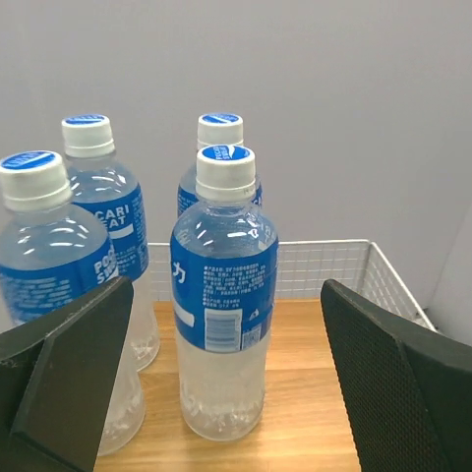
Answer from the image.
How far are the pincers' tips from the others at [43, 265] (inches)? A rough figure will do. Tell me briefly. About 4 inches from the others at [43, 265].
